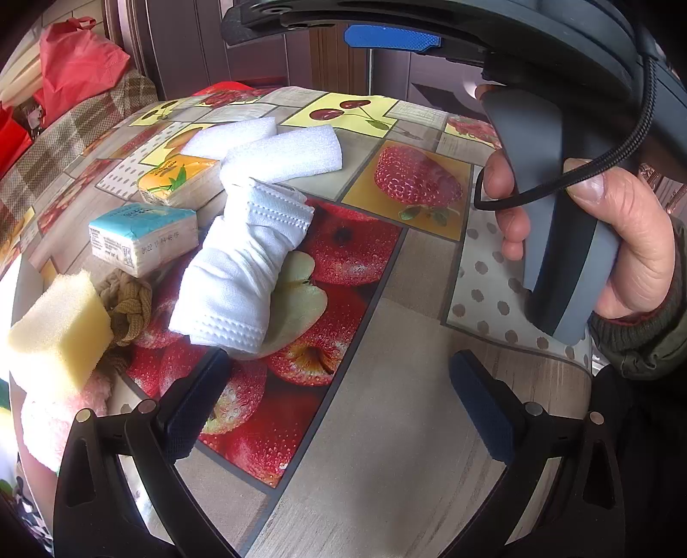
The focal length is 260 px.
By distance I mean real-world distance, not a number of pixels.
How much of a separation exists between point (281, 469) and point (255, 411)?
0.028 metres

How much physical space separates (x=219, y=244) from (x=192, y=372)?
0.189ft

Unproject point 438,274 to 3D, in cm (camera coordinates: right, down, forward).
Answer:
(5.4, -0.4, 13.9)

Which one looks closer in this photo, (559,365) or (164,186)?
(559,365)

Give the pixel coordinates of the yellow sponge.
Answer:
(56, 335)

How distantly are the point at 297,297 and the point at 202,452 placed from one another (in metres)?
0.090

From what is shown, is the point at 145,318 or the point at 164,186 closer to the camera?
the point at 145,318

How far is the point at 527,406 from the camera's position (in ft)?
0.204

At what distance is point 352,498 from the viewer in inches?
3.10

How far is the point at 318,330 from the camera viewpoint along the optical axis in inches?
4.78

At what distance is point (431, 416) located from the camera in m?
0.098

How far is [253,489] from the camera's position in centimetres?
8.0

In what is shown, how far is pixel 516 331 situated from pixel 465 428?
0.060 metres

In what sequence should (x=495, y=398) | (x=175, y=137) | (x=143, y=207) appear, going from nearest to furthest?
(x=495, y=398) < (x=143, y=207) < (x=175, y=137)

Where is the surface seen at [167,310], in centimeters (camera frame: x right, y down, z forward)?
(-9.6, 1.6, 12.4)

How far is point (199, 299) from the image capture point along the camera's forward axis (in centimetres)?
9.4

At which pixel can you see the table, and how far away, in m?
(386,407), 0.101 m

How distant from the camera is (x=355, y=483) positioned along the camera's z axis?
0.271 feet

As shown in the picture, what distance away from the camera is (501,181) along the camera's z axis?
0.277 ft
